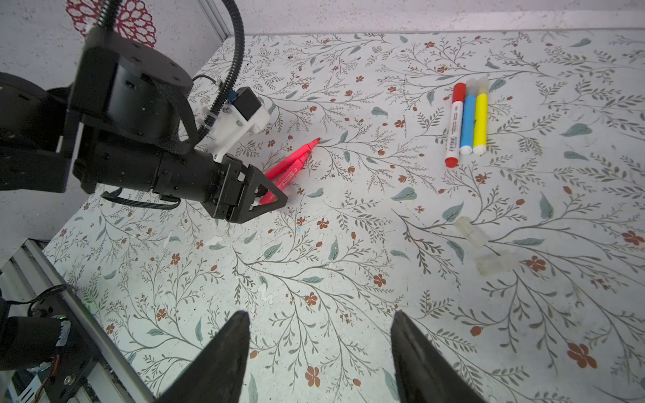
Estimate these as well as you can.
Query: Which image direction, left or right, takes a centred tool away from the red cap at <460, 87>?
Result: left
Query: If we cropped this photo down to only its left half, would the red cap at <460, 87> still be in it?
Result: no
